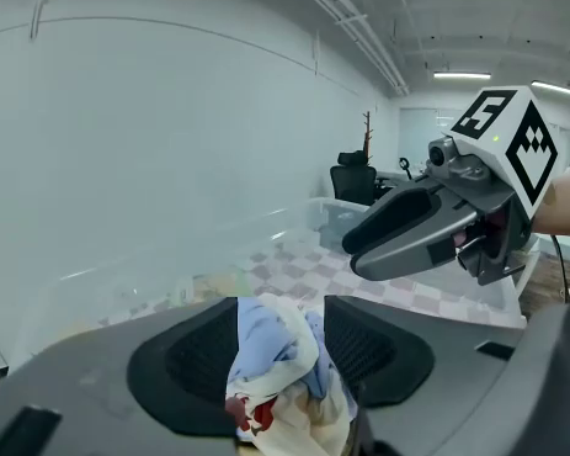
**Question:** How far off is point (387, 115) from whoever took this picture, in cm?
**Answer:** 379.3

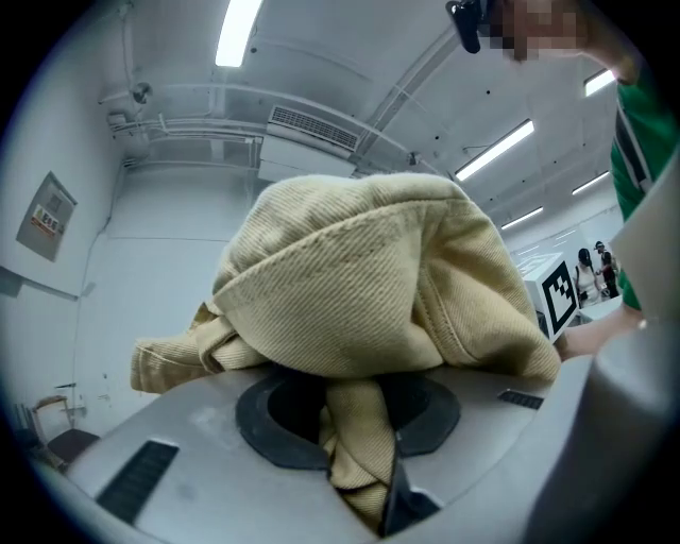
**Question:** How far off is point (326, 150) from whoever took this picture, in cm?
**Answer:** 136.2

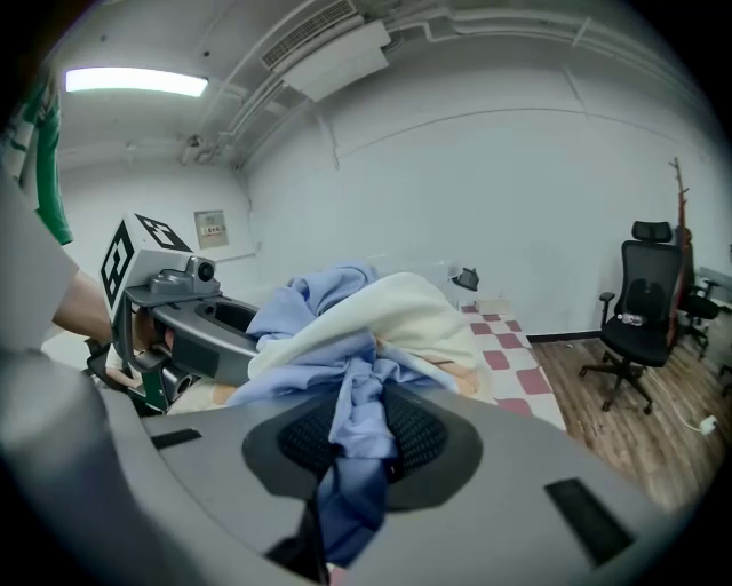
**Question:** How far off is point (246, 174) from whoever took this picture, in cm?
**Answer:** 210.4

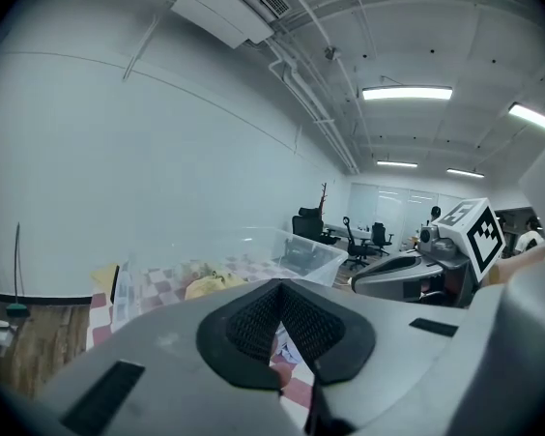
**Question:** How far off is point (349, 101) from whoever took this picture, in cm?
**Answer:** 237.6

